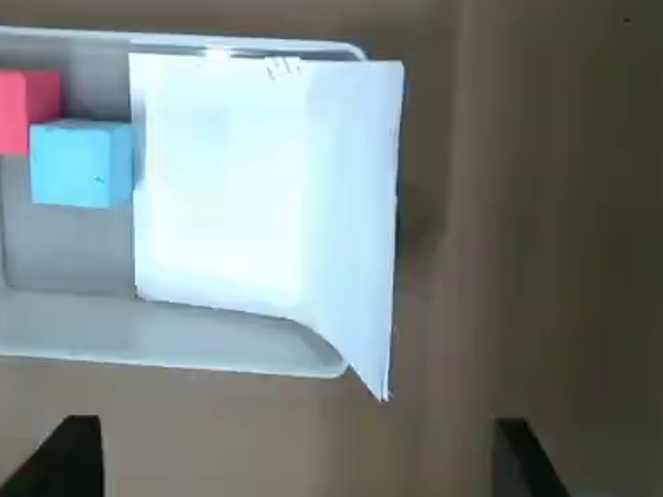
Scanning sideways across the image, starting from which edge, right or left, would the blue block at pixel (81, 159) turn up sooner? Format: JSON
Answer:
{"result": "left"}
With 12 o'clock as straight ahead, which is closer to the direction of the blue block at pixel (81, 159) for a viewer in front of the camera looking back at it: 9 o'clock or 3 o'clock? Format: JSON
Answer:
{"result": "3 o'clock"}
